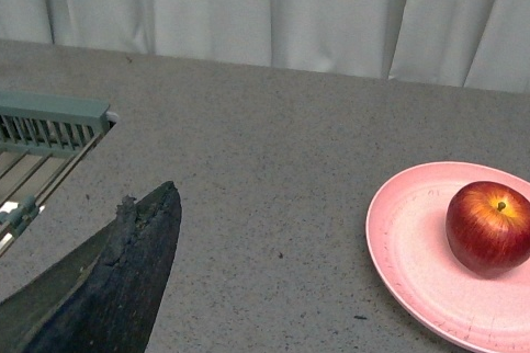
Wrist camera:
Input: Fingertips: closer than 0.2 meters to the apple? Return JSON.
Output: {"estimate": false}
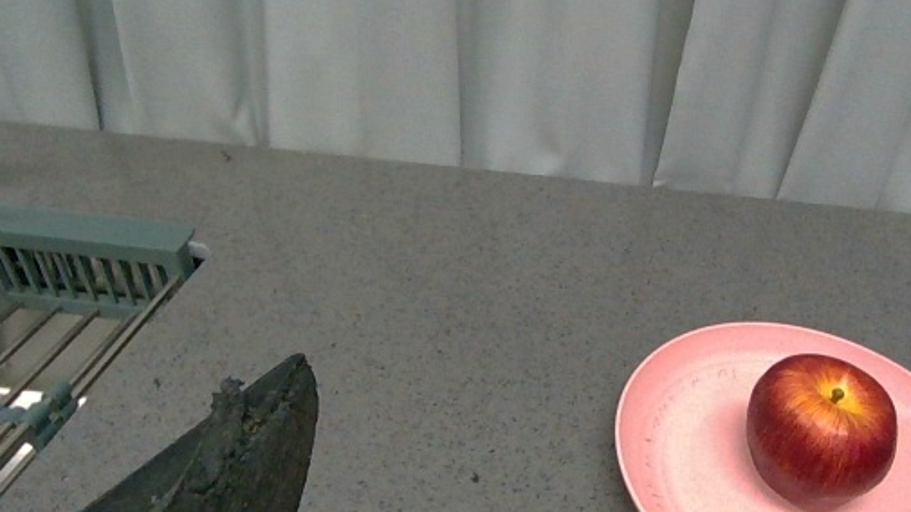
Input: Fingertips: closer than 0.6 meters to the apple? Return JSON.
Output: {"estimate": true}
